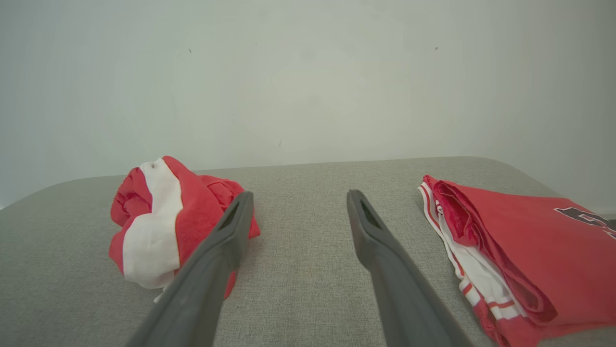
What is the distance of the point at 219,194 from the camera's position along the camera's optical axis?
250mm

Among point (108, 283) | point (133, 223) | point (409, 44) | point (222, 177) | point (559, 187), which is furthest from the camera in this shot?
point (559, 187)

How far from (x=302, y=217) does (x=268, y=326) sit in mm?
138

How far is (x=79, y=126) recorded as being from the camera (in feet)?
2.160

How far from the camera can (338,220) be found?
11.46 inches

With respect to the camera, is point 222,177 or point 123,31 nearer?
point 222,177

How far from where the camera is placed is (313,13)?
1.642 ft

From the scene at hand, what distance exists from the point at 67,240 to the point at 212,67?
459 millimetres

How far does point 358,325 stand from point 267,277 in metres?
0.094

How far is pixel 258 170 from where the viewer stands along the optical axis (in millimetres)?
468

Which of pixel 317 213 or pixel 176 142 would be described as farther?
pixel 176 142

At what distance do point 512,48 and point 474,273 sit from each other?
1.868ft

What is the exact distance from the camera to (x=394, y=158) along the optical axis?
623mm

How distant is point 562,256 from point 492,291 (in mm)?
72

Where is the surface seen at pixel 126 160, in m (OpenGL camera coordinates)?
(-0.544, 0.093, -0.692)

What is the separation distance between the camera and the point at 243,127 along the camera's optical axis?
0.621 m

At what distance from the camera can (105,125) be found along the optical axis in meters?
0.651

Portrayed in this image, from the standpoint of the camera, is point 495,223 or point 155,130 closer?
point 495,223

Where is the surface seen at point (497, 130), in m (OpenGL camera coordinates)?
(0.471, 0.152, -0.568)

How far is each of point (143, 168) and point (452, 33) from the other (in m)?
0.631

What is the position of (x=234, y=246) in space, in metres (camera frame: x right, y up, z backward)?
(-0.027, -0.020, -0.085)

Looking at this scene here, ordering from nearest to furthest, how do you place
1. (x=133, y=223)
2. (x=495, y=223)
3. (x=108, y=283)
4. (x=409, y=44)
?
(x=133, y=223), (x=495, y=223), (x=108, y=283), (x=409, y=44)

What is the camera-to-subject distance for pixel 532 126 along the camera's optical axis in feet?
1.820
